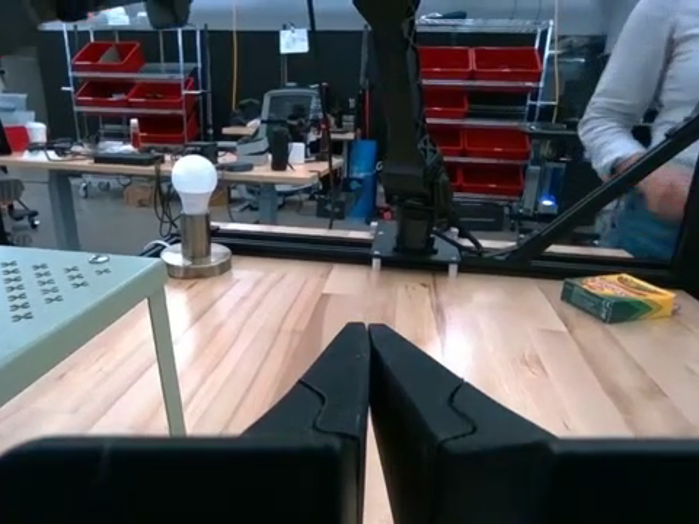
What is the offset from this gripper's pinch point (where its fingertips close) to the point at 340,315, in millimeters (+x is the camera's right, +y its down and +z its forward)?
(-16, 40, 421)

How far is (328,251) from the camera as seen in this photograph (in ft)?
2.301

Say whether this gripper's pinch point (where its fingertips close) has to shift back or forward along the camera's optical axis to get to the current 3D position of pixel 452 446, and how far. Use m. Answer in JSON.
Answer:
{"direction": "back", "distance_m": 0.053}

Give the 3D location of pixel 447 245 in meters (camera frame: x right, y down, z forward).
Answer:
(0.146, -0.025, 0.715)

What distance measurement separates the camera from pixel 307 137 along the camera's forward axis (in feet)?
7.802

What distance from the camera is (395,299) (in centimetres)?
57.8

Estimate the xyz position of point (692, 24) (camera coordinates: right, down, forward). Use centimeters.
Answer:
(52.4, -36.5, 74.7)

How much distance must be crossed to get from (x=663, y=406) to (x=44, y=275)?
44.8cm

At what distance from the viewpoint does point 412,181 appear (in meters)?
0.630

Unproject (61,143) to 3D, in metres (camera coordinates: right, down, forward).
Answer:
(-1.490, -0.615, 2.357)

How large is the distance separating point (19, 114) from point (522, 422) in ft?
9.231

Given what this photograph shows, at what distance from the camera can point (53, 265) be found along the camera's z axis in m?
0.210

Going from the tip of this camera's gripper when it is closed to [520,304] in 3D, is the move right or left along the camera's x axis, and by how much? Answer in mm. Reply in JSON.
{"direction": "right", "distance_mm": 201}

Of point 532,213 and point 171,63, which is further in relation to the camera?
point 171,63

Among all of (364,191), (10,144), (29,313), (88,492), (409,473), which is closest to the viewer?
(88,492)

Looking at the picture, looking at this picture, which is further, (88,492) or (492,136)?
(492,136)

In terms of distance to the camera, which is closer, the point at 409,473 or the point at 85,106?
the point at 409,473

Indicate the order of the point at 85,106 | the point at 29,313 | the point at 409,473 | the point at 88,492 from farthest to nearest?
the point at 85,106
the point at 29,313
the point at 409,473
the point at 88,492

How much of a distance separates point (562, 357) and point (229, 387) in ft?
1.034

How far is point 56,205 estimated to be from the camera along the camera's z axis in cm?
245.4

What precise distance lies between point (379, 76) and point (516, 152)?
11.760 ft

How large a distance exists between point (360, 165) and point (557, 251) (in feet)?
9.605

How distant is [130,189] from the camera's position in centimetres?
375.3

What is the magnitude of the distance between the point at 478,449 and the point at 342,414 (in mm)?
19

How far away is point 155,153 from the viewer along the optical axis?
213.7cm

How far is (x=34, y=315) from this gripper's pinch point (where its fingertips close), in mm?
130

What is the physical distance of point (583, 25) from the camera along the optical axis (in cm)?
391.5
